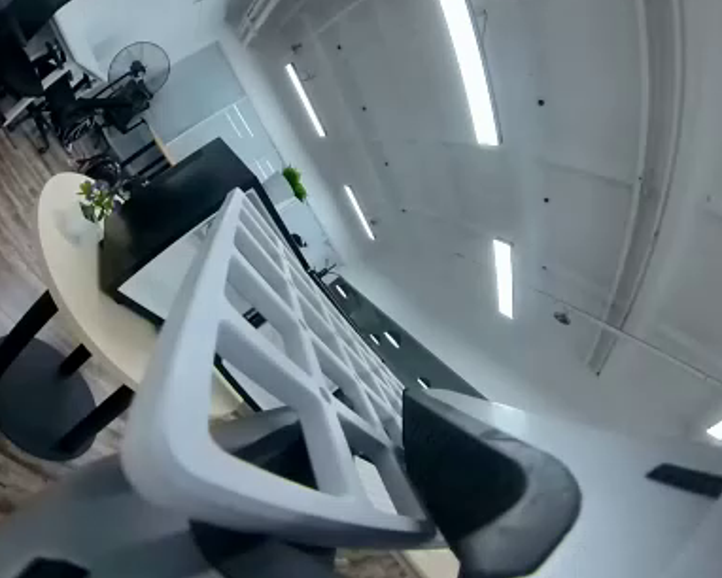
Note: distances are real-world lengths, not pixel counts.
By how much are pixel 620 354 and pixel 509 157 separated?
2.732 meters

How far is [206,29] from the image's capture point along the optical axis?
293.0 centimetres

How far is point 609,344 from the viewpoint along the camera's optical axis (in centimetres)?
276.4

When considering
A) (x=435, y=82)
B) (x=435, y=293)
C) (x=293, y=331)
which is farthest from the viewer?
(x=435, y=293)

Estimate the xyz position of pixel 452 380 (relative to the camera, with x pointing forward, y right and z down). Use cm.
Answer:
(415.7, 137.3, 141.4)

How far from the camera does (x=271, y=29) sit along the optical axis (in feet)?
11.339

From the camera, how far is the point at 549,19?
4.377ft

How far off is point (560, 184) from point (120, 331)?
128.10 inches

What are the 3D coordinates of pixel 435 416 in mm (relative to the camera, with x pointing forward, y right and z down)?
(86, 23, 41)

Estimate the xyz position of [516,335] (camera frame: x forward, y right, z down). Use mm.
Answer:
(4104, 2415, 766)

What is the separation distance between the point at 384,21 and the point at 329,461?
3996 millimetres

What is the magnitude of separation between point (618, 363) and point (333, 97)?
580.9 cm

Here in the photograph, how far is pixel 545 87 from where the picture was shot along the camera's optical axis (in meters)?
1.778

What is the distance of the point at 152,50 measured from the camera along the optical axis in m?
2.469

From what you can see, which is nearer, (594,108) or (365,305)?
(594,108)

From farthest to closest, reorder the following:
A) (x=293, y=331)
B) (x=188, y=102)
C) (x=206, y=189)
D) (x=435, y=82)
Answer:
(x=188, y=102)
(x=435, y=82)
(x=206, y=189)
(x=293, y=331)

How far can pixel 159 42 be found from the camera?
2551 millimetres

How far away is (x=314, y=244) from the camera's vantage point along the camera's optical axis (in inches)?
230.95

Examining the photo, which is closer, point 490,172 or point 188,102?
point 490,172

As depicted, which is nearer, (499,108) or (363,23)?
(499,108)

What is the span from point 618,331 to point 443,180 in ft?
9.325

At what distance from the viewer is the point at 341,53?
3.415 metres

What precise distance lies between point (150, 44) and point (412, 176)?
4216 millimetres
